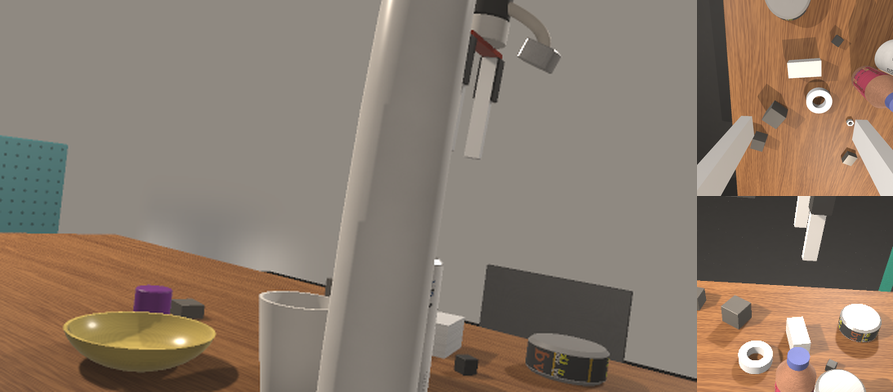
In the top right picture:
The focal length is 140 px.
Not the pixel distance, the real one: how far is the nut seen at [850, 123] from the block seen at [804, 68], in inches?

7.9 inches

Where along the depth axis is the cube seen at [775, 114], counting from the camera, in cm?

33.4 centimeters

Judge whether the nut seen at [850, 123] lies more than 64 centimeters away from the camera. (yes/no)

No

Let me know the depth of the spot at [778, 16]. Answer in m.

0.261 meters

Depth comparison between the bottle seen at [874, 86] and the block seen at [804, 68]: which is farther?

The block

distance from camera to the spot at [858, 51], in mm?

307 millimeters

